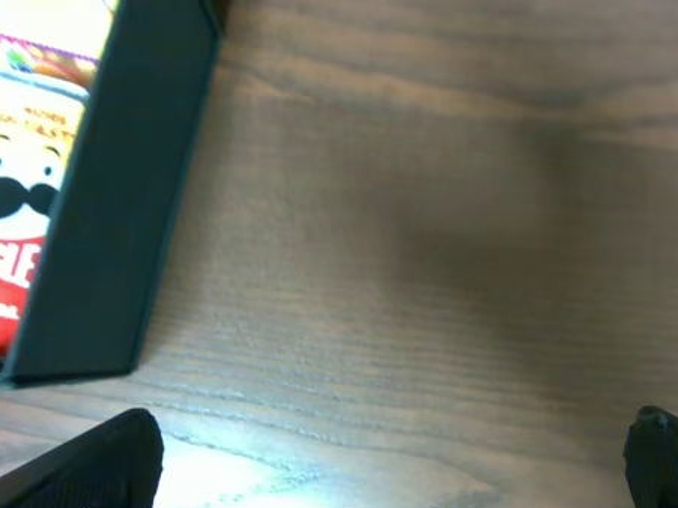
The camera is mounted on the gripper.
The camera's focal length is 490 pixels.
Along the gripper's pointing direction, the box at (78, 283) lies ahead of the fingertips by 0.085 metres.
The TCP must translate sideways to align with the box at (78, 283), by 0.112 metres to the left.
